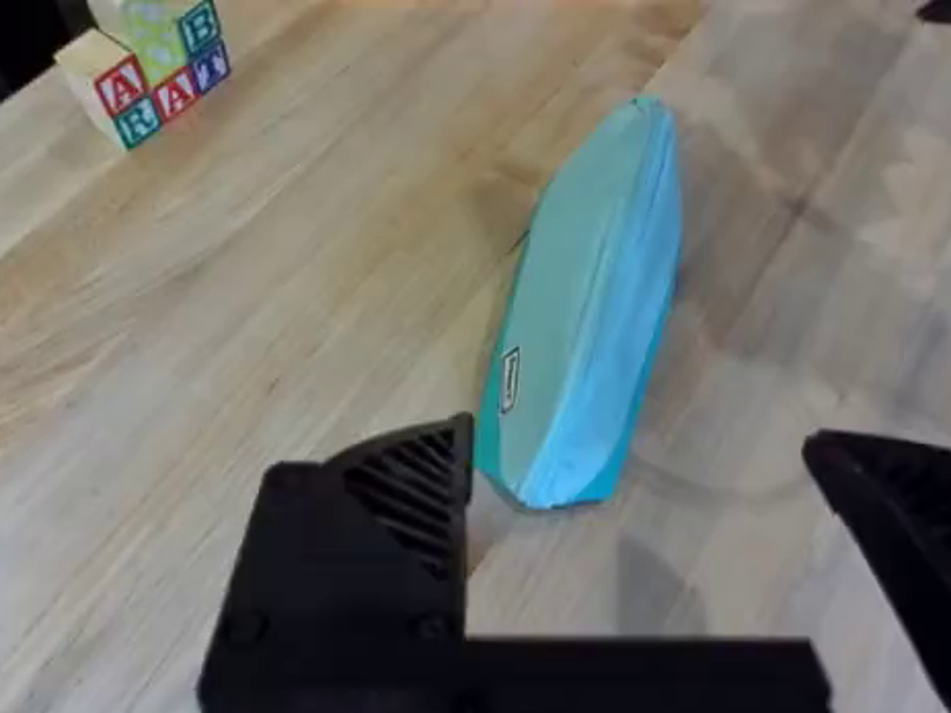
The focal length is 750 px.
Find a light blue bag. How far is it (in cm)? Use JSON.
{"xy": [592, 286], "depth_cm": 33.8}
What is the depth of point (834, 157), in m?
0.513
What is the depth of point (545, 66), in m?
0.525
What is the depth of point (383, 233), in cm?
45.5
